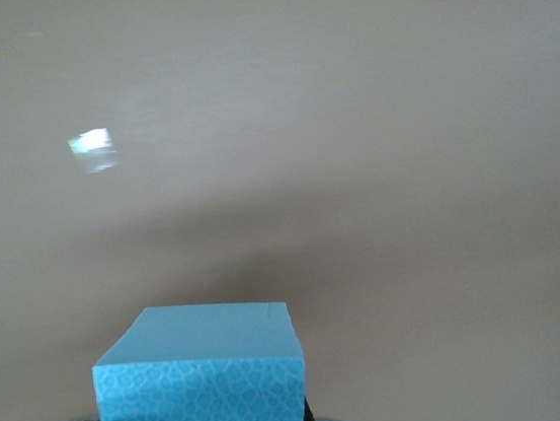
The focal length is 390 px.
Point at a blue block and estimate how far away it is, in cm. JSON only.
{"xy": [201, 389], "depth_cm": 11.6}
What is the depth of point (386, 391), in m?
0.381
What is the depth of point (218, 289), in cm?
35.0
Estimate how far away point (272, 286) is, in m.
0.352
